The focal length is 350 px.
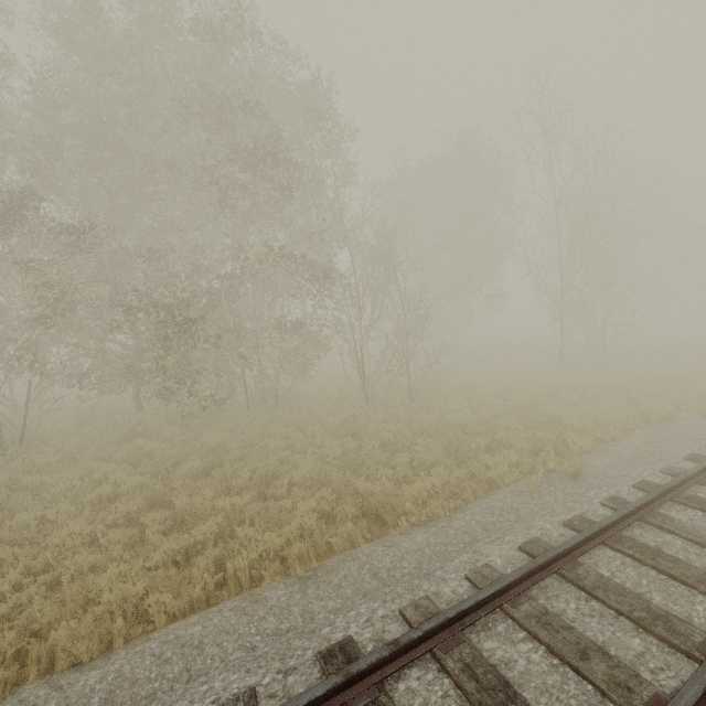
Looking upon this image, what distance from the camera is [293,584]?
15.5 feet

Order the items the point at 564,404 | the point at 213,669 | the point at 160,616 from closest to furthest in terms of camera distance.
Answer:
the point at 213,669
the point at 160,616
the point at 564,404

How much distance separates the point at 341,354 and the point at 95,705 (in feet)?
34.4

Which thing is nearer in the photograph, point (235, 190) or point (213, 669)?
point (213, 669)

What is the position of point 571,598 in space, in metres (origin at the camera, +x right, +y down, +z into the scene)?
(2.48, 2.78, 4.00)

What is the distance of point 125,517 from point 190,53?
18.6m

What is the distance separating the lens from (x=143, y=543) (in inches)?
267

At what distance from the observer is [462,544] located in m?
5.27

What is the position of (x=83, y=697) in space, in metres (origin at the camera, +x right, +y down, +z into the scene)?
(-2.63, 3.36, 3.44)

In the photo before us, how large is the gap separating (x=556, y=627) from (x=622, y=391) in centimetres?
1291

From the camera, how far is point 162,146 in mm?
13672

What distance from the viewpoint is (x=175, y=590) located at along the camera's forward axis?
500 centimetres

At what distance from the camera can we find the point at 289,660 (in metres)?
3.51

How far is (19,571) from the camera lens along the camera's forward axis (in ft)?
18.6

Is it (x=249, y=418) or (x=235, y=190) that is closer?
(x=235, y=190)

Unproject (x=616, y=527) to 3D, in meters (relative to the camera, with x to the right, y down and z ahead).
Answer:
(3.75, 2.49, 5.03)

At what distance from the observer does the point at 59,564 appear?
19.8 feet

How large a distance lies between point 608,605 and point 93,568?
773 centimetres

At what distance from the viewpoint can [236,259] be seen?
11.8 metres

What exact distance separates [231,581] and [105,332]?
9.12 meters

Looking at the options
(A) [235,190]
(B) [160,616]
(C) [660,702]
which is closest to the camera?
(C) [660,702]

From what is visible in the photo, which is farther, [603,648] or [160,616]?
[160,616]
